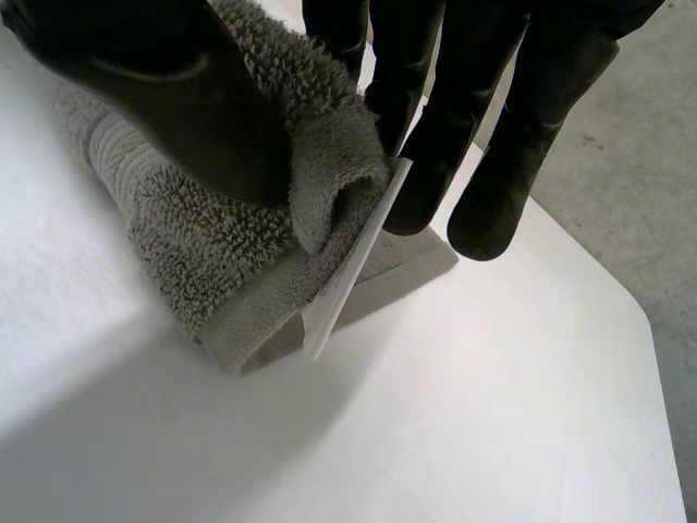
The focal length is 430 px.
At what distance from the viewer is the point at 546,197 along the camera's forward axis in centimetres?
63.3

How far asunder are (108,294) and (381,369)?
0.143 meters

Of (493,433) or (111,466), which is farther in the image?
(493,433)

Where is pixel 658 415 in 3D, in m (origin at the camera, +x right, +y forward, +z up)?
(0.308, 0.418, -0.155)

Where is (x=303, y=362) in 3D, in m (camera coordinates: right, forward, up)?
(-0.021, 0.214, -0.052)

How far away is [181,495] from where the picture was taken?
0.492ft

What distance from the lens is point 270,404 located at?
19.1 cm

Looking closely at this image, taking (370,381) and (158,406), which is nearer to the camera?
(158,406)

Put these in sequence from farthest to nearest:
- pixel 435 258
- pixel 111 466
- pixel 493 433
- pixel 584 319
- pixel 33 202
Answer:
1. pixel 584 319
2. pixel 435 258
3. pixel 493 433
4. pixel 33 202
5. pixel 111 466

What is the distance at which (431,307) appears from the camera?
0.305 meters

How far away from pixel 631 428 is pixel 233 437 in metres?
0.357

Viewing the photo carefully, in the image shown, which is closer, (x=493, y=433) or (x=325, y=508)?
(x=325, y=508)

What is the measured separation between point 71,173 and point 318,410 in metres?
0.165

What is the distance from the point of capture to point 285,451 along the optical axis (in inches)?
7.12

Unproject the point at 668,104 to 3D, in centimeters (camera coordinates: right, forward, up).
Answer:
(40.0, 52.5, 19.0)

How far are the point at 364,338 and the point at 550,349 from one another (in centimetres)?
20.4

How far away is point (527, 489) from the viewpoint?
245 millimetres

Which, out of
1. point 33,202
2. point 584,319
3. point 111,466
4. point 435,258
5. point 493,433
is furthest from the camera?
point 584,319

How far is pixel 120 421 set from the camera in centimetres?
15.4

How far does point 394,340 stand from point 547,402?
139 mm

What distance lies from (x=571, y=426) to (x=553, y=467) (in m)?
0.053

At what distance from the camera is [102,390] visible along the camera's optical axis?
0.515 feet

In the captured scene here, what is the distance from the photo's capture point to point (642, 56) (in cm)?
52.0
